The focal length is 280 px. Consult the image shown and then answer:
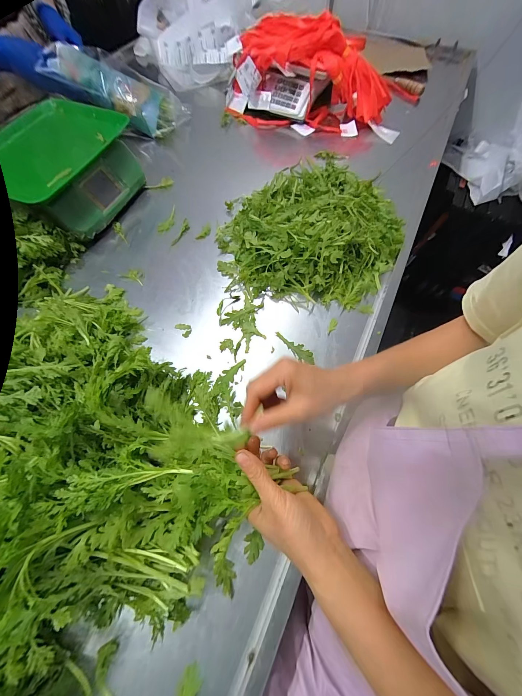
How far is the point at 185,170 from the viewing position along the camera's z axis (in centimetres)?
77.1

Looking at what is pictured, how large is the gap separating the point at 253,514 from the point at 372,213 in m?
0.58

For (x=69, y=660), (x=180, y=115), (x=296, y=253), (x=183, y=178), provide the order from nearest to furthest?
1. (x=69, y=660)
2. (x=296, y=253)
3. (x=180, y=115)
4. (x=183, y=178)

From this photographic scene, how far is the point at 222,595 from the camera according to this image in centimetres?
33.5

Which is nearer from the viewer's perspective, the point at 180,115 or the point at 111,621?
the point at 111,621

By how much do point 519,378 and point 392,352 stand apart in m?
0.16

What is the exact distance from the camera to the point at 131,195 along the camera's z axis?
0.58 meters

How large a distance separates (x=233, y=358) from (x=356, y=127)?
0.73m

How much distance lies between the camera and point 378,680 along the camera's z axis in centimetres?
20.1

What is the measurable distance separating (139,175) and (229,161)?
0.31 meters

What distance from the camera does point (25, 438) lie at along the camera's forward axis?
340 millimetres

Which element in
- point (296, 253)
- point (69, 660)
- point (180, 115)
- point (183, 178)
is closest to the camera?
point (69, 660)

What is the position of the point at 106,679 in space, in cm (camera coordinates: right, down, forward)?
(-16.9, 36.3, 30.5)

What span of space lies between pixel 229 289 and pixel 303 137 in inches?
21.29

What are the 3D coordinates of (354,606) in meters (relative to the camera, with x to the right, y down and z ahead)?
(0.072, 0.200, 0.215)

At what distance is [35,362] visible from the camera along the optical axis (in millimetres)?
390

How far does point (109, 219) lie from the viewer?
1.824ft

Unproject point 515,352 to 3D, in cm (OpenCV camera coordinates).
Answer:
(16.9, 0.3, 18.4)

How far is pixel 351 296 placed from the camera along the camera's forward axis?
1.662ft

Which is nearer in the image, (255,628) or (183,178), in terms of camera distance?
(255,628)

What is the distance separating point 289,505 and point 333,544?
0.160 feet

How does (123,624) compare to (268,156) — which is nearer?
(123,624)

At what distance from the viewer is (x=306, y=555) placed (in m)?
0.23
